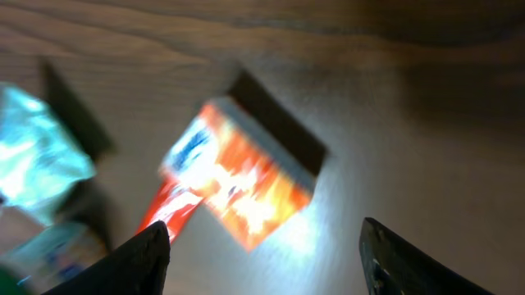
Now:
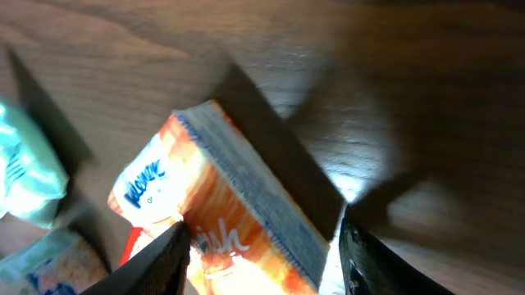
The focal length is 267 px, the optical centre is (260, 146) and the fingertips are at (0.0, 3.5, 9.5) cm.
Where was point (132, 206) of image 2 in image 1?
[176, 170]
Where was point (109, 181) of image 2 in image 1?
[129, 167]
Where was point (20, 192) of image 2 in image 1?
[45, 179]
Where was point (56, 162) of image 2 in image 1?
[83, 150]
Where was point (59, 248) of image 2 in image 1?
[68, 235]
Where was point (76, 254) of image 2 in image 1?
[84, 240]
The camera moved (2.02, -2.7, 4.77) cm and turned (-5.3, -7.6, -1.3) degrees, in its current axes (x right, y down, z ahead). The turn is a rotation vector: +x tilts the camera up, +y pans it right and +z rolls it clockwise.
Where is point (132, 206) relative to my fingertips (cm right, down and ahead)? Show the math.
Same point in image 1: (176, 170)
Lens distortion: small
With the camera's turn undone = (176, 170) rotated by (5.3, 7.6, 1.3) degrees = (214, 143)
Disparity in x = 214 - 132 = 82 px
Pixels from centre = 214 - 260 = -46 px
Depth = (focal length · move right - pixels from centre · move ahead) / disparity = (267 · 2.02 - (-46) · 4.77) / 82 = (539.34 - (-219.42)) / 82 = 758.76 / 82 = 9.3 cm
Right of the camera = (x - centre x) · depth / focal length = (132 - 260) · 9.3 / 267 = -4.5 cm
Down from the camera = (y - centre y) · depth / focal length = (206 - 146) · 9.3 / 267 = 2.1 cm
From the fingertips = (right, down, depth) - fingertips = (-4.5, 2.1, 9.3) - (0.0, 3.5, 9.5) = (-4.5, -1.4, -0.2) cm
Between the fingers? maybe
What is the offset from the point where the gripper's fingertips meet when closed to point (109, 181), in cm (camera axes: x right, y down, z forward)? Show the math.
Same point in image 1: (129, 167)
Lens distortion: small
With the camera's turn undone = (129, 167) rotated by (5.3, 7.6, 1.3) degrees = (171, 139)
Disparity in x = 171 - 109 = 62 px
Pixels from centre = 171 - 260 = -89 px
Depth = (focal length · move right - pixels from centre · move ahead) / disparity = (267 · 2.02 - (-89) · 4.77) / 62 = (539.34 - (-424.53)) / 62 = 963.87 / 62 = 15.5 cm
Right of the camera = (x - centre x) · depth / focal length = (109 - 260) · 15.5 / 267 = -8.8 cm
Down from the camera = (y - centre y) · depth / focal length = (181 - 146) · 15.5 / 267 = 2.0 cm
From the fingertips = (right, down, depth) - fingertips = (-8.8, 2.0, 15.5) - (0.0, 3.5, 9.5) = (-8.8, -1.5, 6.0) cm
Between the fingers? no
